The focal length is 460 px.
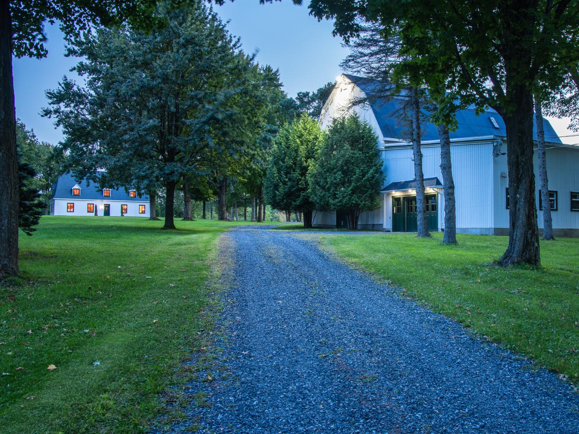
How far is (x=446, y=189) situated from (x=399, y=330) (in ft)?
39.3

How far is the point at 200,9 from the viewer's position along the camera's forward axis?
25.8 metres

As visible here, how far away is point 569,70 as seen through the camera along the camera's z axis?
36.3ft

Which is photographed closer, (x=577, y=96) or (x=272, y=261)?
(x=272, y=261)

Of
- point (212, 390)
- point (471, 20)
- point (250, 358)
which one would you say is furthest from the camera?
point (471, 20)

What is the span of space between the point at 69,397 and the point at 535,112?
24414 mm

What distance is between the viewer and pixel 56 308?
24.7 ft

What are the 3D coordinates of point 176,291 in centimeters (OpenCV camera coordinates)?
(-208, 140, 885)

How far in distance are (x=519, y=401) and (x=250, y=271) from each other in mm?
7600

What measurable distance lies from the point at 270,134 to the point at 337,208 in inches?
434

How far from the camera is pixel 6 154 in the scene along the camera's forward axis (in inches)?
357

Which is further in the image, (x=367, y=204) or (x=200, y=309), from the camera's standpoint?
(x=367, y=204)

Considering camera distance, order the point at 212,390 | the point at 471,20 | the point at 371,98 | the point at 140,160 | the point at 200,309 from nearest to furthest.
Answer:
the point at 212,390 → the point at 200,309 → the point at 471,20 → the point at 371,98 → the point at 140,160

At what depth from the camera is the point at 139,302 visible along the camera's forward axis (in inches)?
319

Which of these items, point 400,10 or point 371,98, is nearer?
point 400,10

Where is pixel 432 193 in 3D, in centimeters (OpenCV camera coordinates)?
(824, -138, 2548)

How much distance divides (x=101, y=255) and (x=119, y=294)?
5643mm

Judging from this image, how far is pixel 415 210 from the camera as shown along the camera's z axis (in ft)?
87.6

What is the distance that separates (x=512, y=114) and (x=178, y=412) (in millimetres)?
10428

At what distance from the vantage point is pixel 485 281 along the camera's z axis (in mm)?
9244

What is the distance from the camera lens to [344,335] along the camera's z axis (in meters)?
6.00

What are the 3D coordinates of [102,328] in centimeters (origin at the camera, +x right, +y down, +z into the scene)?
(-252, 151, 655)

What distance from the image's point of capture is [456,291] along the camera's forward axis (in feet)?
27.0
